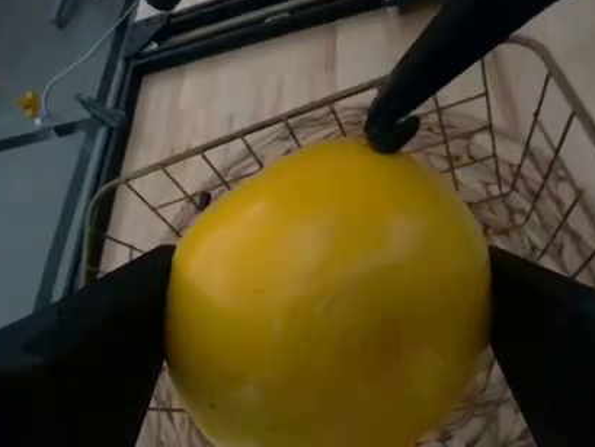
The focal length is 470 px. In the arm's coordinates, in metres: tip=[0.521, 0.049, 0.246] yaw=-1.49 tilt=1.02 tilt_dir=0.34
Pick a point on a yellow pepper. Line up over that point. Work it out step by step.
Yellow pepper: at (329, 286)
Going straight down, the gripper lands at: (335, 271)
Offset right in the image ~ 0.006 m
Offset up in the image ~ -0.015 m
Image right, in the arm's axes = (cos(yaw), sin(yaw)) = (cos(-1.49), sin(-1.49)) = (0.081, -0.997)
Image up, in the arm's axes = (-sin(yaw), cos(yaw)) = (0.997, 0.081)
Move = offset right * image right + offset up * image up = 0.006 * (0.081, -0.997) + (-0.015) * (0.997, 0.081) = (-0.014, -0.007) m
New position = tip + move = (0.521, 0.049) + (-0.014, -0.007) = (0.507, 0.042) m
Length of the move = sqrt((-0.014)**2 + (-0.007)**2) = 0.016 m
Already lined up (within 0.02 m)? 0.016 < 0.02, so yes
